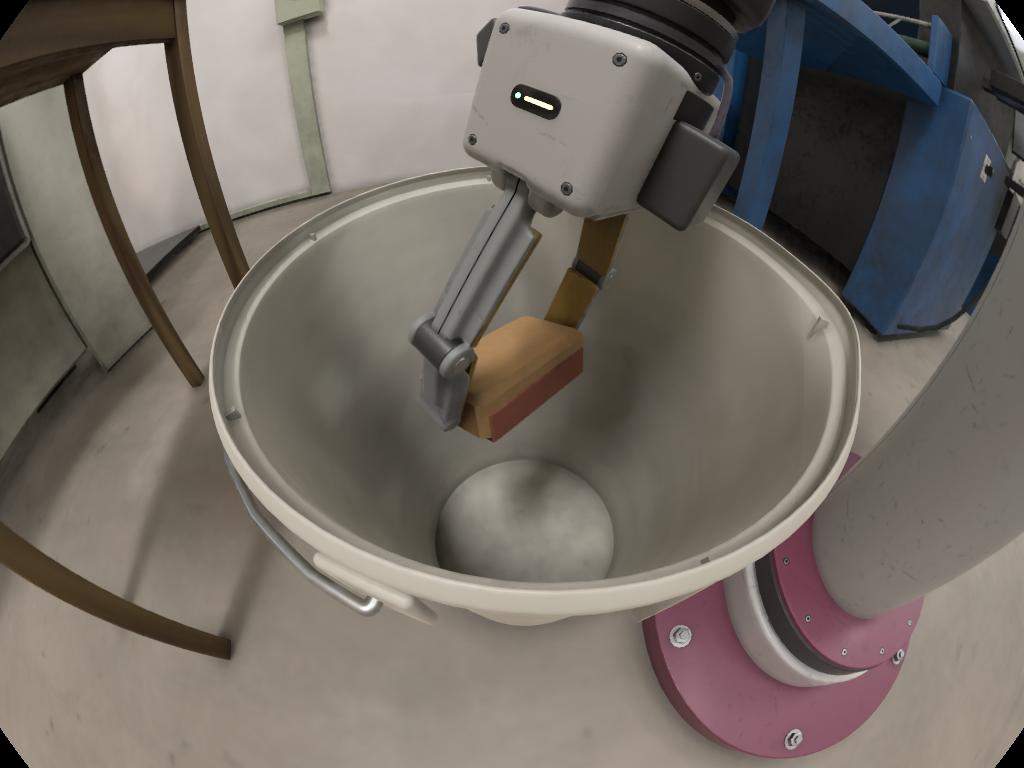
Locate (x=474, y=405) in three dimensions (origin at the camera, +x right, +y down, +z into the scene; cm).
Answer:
(-1.9, 1.1, 18.7)

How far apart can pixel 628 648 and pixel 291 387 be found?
42.1cm

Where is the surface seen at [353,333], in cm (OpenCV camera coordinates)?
(-11.8, -3.8, 25.9)

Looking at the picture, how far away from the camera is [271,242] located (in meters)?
1.147

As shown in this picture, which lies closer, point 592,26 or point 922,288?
point 592,26

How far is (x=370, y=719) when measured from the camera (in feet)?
0.886

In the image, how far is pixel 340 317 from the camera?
0.793 ft

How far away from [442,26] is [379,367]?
5.585ft

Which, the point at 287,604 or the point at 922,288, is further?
the point at 922,288

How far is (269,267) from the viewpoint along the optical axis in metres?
0.174

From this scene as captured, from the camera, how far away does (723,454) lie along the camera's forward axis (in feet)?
0.719

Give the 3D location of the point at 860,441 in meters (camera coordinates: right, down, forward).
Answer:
(0.697, 0.115, 0.506)

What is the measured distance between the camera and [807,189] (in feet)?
3.026

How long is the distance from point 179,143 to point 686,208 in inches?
91.04

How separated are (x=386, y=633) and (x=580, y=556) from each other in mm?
252

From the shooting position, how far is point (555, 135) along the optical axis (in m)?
0.090

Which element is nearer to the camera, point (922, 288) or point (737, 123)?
point (922, 288)

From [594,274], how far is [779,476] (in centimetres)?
15.9

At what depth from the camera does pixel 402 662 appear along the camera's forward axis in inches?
12.75

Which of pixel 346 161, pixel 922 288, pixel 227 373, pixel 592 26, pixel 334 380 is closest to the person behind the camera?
pixel 592 26

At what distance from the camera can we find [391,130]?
1.372m

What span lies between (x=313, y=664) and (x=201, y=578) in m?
0.229

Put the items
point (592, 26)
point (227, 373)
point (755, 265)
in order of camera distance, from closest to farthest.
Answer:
point (592, 26) → point (227, 373) → point (755, 265)
